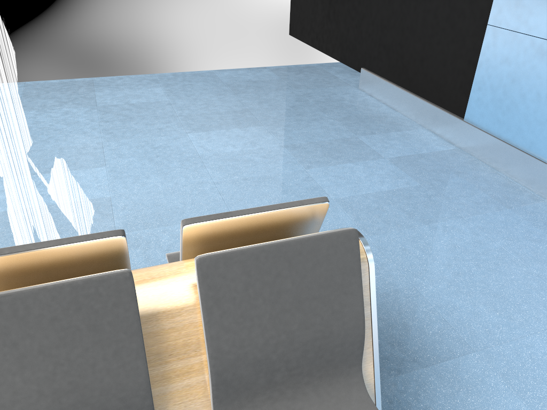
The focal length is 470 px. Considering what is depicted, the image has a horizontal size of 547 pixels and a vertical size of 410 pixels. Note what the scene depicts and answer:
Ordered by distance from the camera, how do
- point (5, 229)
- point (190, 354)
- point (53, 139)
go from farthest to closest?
point (53, 139) > point (5, 229) > point (190, 354)

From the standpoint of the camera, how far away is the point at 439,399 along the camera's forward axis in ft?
6.42

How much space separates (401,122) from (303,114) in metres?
0.99

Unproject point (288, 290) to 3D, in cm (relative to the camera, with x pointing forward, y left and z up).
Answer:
(136, -4, -24)

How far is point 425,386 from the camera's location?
201cm

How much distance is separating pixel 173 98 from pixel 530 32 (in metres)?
3.42

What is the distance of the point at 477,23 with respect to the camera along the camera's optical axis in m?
4.30

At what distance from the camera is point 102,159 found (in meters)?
3.79

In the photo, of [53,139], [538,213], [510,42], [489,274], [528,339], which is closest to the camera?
[528,339]

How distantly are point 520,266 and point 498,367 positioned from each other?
0.86m

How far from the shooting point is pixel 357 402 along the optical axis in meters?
1.49

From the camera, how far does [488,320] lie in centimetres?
236

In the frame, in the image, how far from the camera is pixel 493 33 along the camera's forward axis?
372 cm

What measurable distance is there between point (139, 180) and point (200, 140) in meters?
0.85

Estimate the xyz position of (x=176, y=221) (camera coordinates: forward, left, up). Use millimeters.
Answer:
(3052, 625, -105)

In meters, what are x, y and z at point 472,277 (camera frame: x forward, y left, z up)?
(2.65, -1.11, -0.41)

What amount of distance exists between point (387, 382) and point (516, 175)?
7.86ft

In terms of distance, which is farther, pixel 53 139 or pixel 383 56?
pixel 383 56

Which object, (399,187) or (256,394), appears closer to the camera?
(256,394)

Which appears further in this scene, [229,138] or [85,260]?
[229,138]

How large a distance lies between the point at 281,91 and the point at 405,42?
58.8 inches

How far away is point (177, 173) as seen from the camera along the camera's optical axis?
363cm

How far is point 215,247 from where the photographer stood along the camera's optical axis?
156cm
